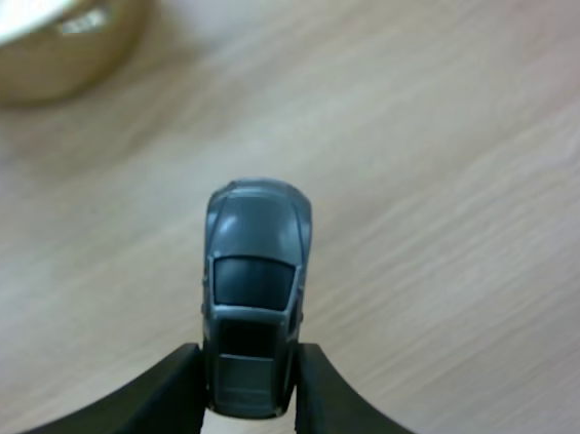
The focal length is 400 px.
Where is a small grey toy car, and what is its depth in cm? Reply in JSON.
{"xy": [254, 292], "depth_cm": 9.5}
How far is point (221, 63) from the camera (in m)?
0.193
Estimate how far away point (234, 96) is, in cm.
19.1
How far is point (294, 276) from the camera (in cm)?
9.5
